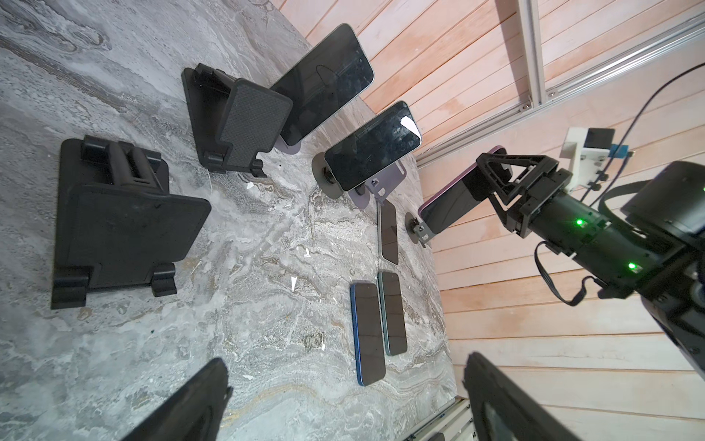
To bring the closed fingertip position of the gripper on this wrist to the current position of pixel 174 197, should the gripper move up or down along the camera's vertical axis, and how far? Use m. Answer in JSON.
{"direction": "up", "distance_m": 0.068}

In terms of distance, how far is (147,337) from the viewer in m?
0.204

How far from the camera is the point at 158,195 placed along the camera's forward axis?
148mm

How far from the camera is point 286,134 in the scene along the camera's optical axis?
0.340 m

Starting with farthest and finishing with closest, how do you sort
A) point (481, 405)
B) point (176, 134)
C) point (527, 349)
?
point (527, 349)
point (176, 134)
point (481, 405)

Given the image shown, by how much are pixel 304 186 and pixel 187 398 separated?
34.5 centimetres

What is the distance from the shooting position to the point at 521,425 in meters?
0.064

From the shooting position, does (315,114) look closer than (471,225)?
Yes

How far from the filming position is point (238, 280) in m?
0.276

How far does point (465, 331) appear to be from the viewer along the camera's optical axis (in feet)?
2.411

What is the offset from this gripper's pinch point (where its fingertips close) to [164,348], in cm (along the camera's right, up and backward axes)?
(-15.5, -4.5, -11.7)

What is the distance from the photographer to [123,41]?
0.250 meters

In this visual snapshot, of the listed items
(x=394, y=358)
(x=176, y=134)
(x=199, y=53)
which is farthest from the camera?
(x=394, y=358)

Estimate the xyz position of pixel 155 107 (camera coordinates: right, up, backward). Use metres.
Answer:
(-0.198, 0.116, -0.257)

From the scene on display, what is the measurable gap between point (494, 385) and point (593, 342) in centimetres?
74.5

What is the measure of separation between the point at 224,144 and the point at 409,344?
485 mm

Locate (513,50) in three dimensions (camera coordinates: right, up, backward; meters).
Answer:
(0.414, 0.407, -0.609)

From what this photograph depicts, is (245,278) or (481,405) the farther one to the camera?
(245,278)

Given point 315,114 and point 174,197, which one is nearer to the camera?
point 174,197

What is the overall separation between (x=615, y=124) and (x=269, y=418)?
0.941 metres

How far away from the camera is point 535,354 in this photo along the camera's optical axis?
626 millimetres

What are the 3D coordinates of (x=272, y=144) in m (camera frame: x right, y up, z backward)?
(-0.089, 0.093, -0.299)

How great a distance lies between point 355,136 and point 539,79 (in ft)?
1.924

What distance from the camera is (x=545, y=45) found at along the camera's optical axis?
0.593 metres

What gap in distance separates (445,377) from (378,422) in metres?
0.305

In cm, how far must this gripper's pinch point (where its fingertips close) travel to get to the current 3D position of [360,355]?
32.4

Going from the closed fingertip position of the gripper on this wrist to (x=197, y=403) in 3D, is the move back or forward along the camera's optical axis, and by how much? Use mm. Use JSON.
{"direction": "back", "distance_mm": 19}
